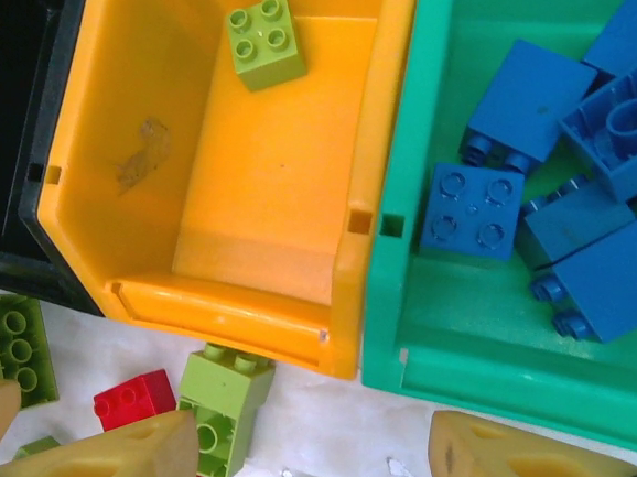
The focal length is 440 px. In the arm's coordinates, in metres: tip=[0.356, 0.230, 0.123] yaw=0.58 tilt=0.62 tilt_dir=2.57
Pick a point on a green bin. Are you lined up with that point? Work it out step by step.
Green bin: pixel (421, 331)
Going straight down, the gripper lands at: (365, 382)
Error right in the image ≈ 0.020 m
Error up in the image ≈ 0.019 m
Image right, in the arm's axes = (cos(yaw), sin(yaw)) = (cos(0.58), sin(0.58)) = (0.836, 0.548)
Image up, in the arm's axes = (-sin(yaw), cos(yaw)) = (-0.548, 0.836)
Move = error right * image right + error up * image up = 0.020 * (0.836, 0.548) + 0.019 * (-0.548, 0.836) = (0.006, 0.027) m
Goal = tip + move = (0.356, 0.230) + (0.006, 0.027) = (0.362, 0.257) m
Distance to move = sqrt(0.006^2 + 0.027^2) = 0.028 m
Lined up (within 0.02 m)? 0.028 >= 0.02, so no
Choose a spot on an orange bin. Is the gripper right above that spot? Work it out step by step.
Orange bin: pixel (223, 187)
Going straight down, the gripper lands at: (365, 382)
Error right in the image ≈ -0.078 m
Error up in the image ≈ 0.091 m
Image right, in the arm's axes = (cos(yaw), sin(yaw)) = (cos(0.58), sin(0.58)) = (0.836, 0.548)
Image up, in the arm's axes = (-sin(yaw), cos(yaw)) = (-0.548, 0.836)
Move = error right * image right + error up * image up = -0.078 * (0.836, 0.548) + 0.091 * (-0.548, 0.836) = (-0.115, 0.033) m
Goal = tip + move = (0.356, 0.230) + (-0.115, 0.033) = (0.241, 0.263) m
Distance to move = sqrt((-0.115)^2 + 0.033^2) = 0.120 m
Lined up (within 0.02 m)? 0.120 >= 0.02, so no
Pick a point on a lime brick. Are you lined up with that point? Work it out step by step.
Lime brick: pixel (223, 409)
Going straight down, the gripper lands at: (365, 382)
Error right in the image ≈ -0.063 m
Error up in the image ≈ -0.015 m
Image right, in the arm's axes = (cos(yaw), sin(yaw)) = (cos(0.58), sin(0.58)) = (0.836, 0.548)
Image up, in the arm's axes = (-sin(yaw), cos(yaw)) = (-0.548, 0.836)
Move = error right * image right + error up * image up = -0.063 * (0.836, 0.548) + (-0.015) * (-0.548, 0.836) = (-0.044, -0.047) m
Goal = tip + move = (0.356, 0.230) + (-0.044, -0.047) = (0.312, 0.183) m
Distance to move = sqrt((-0.044)^2 + (-0.047)^2) = 0.064 m
Lined up (within 0.02 m)? 0.064 >= 0.02, so no
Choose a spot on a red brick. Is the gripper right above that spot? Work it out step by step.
Red brick: pixel (135, 399)
Going straight down, the gripper lands at: (365, 382)
Error right in the image ≈ -0.115 m
Error up in the image ≈ -0.015 m
Image right, in the arm's axes = (cos(yaw), sin(yaw)) = (cos(0.58), sin(0.58)) = (0.836, 0.548)
Image up, in the arm's axes = (-sin(yaw), cos(yaw)) = (-0.548, 0.836)
Move = error right * image right + error up * image up = -0.115 * (0.836, 0.548) + (-0.015) * (-0.548, 0.836) = (-0.088, -0.076) m
Goal = tip + move = (0.356, 0.230) + (-0.088, -0.076) = (0.268, 0.154) m
Distance to move = sqrt((-0.088)^2 + (-0.076)^2) = 0.116 m
Lined up (within 0.02 m)? 0.116 >= 0.02, so no
